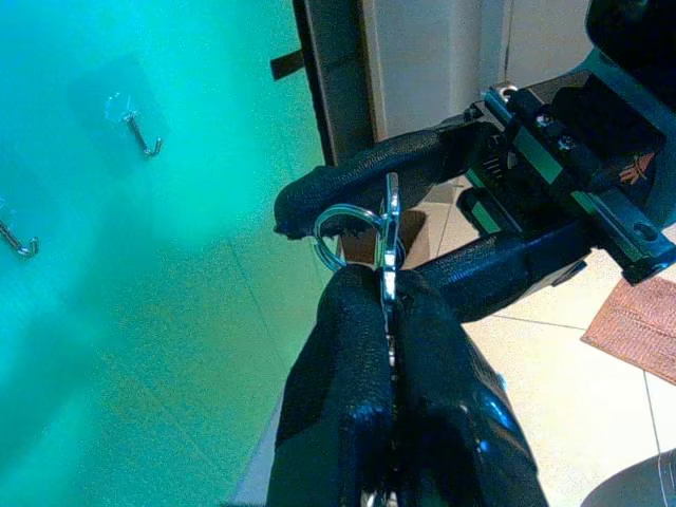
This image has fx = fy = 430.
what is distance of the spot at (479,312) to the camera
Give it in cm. 11.8 cm.
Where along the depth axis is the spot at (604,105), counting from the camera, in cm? 11.6 cm.
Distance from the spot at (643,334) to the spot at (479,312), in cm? 104.1 cm.
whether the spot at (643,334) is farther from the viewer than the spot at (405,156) Yep.
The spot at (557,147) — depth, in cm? 11.8 cm.
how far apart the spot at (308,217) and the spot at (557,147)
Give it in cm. 7.1 cm.
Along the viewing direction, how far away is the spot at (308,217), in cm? 11.5 cm.
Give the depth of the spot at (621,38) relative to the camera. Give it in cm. 10.5 cm.
